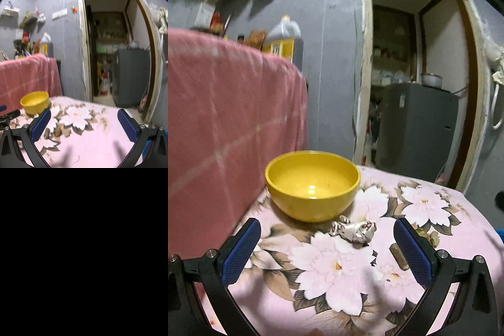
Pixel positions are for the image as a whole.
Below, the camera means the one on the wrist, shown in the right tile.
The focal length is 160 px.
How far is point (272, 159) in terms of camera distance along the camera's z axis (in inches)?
11.30

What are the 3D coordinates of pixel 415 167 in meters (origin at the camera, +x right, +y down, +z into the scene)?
(0.605, -0.006, 1.104)

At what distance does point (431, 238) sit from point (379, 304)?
13.2cm

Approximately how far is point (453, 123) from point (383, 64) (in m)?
1.14

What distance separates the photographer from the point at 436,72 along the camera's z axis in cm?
113.8

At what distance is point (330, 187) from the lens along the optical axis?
28.3 centimetres

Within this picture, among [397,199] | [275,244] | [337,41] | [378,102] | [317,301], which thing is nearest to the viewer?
[317,301]

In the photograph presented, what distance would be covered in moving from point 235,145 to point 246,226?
0.389ft

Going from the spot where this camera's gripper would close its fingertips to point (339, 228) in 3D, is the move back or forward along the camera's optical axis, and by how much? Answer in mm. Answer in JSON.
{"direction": "forward", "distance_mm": 68}

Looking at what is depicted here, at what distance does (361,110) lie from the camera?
0.61 m

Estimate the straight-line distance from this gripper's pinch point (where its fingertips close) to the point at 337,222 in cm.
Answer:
8.1

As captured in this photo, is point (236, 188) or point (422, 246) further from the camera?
point (236, 188)

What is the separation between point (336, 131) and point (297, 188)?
0.42 m

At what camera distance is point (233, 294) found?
89 millimetres

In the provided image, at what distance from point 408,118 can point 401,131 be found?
0.12 metres

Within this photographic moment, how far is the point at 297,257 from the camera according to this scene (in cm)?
15.4

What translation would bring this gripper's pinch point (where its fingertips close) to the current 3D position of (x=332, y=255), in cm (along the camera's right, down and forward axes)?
(0.6, 6.3, 3.9)

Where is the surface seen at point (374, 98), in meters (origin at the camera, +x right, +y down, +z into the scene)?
(0.380, -0.679, 1.409)

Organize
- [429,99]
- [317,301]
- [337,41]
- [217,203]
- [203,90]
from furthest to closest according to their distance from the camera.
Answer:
[429,99], [337,41], [217,203], [317,301], [203,90]

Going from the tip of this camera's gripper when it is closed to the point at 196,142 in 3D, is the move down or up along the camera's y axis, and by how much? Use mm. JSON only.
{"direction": "up", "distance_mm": 63}

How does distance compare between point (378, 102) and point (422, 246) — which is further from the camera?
point (378, 102)

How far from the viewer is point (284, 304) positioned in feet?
0.32

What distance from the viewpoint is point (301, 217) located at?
0.19 m

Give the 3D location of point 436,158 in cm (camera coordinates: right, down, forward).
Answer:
(79.6, -8.5, 106.2)

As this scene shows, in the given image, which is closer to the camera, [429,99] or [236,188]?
[236,188]

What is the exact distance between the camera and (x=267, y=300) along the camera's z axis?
0.10 metres

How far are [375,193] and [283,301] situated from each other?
21.4 cm
